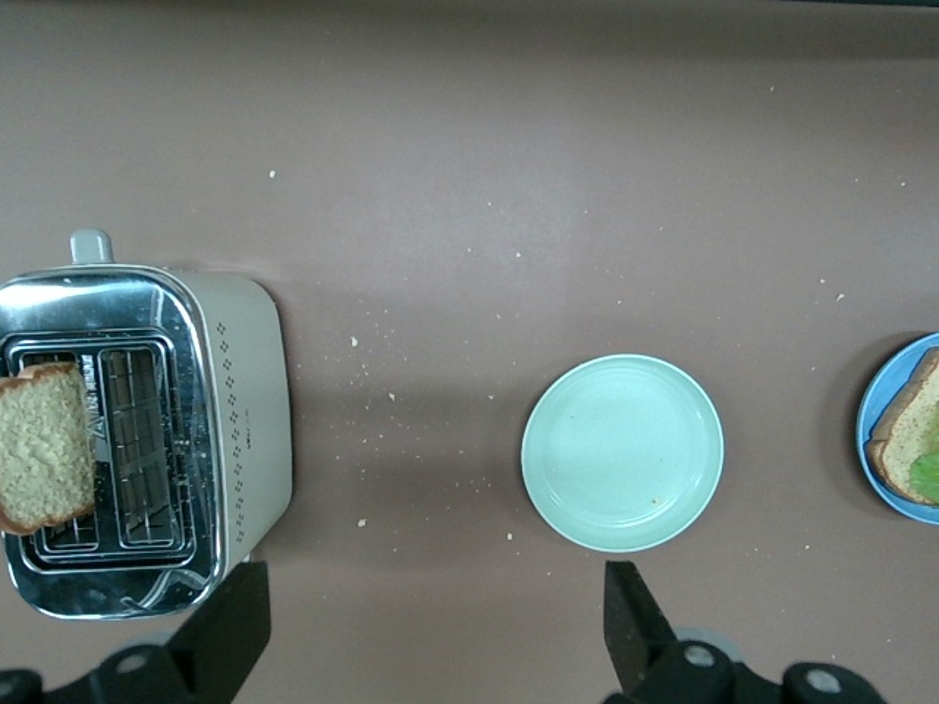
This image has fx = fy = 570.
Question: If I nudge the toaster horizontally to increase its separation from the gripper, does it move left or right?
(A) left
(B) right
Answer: A

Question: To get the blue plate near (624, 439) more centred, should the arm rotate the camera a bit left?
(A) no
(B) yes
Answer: A

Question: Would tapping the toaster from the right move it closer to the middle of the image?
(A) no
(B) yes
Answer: A

